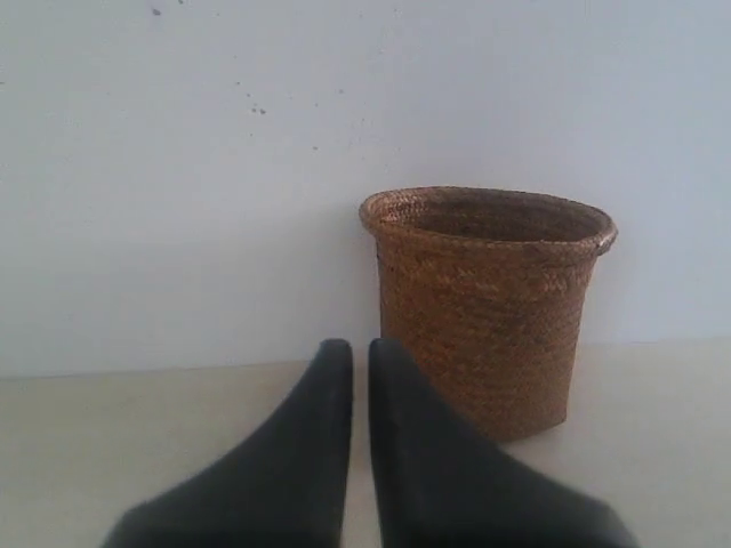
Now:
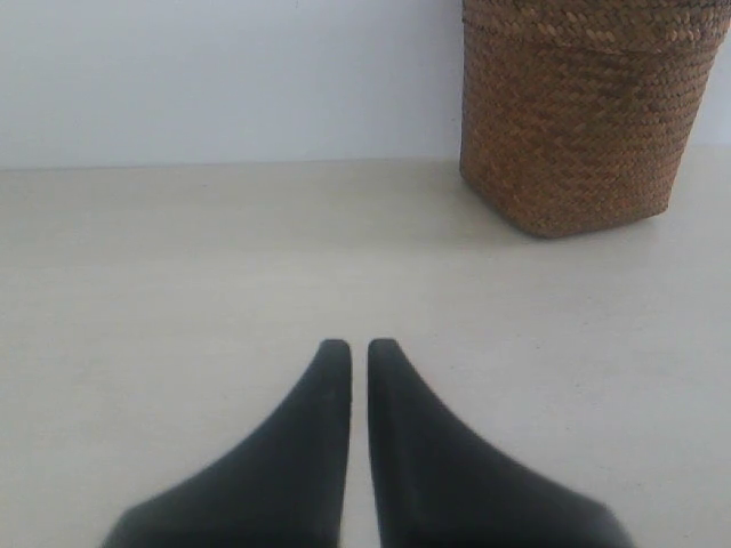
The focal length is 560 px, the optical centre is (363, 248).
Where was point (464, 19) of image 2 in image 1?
[377, 256]
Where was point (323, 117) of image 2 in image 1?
[253, 327]
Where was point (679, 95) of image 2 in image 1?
[558, 329]
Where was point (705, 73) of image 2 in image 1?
[578, 310]
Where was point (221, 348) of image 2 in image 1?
out of view
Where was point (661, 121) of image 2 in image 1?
[547, 350]
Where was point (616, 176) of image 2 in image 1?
[515, 397]
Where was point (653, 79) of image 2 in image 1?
[535, 319]
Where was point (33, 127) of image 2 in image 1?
out of view
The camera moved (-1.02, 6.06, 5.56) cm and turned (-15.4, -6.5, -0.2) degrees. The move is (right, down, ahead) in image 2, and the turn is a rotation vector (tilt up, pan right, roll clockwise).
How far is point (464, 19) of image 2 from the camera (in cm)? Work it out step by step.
In image 1: (377, 256)
Lens distortion: small
Without the rotation = (377, 256) rotated by (15.4, 6.5, 0.2) degrees = (443, 102)
Parallax in y = 102 - 19 = 83 px
Pixels from centre = 102 - 248 = -146 px
Depth = (focal length * move down - pixels from centre * move ahead) / parallax = (560 * 6.06 - (-146) * 5.56) / 83 = (3393.6 - (-811.76)) / 83 = 4205.36 / 83 = 50.7 cm
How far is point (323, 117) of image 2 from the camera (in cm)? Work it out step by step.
In image 1: (253, 327)
Lens distortion: small
Without the rotation = (253, 327) rotated by (15.4, 6.5, 0.2) degrees = (318, 175)
Parallax in y = 175 - 117 = 58 px
Pixels from centre = 175 - 248 = -73 px
Depth = (focal length * move down - pixels from centre * move ahead) / parallax = (560 * 6.06 - (-73) * 5.56) / 58 = (3393.6 - (-405.88)) / 58 = 3799.48 / 58 = 65.5 cm
